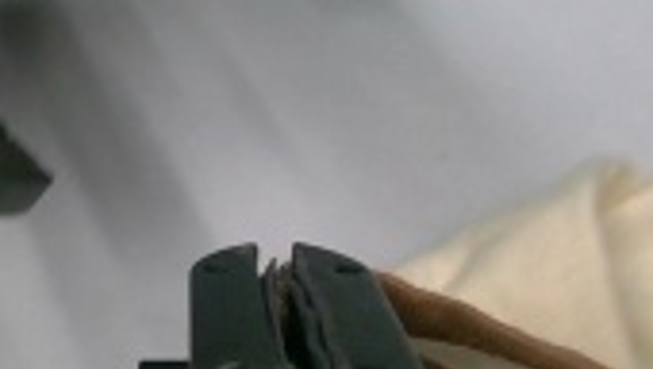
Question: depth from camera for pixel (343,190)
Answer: 0.210 m

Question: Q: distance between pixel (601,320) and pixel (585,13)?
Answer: 0.090 m

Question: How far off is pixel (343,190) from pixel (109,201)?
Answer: 0.061 m

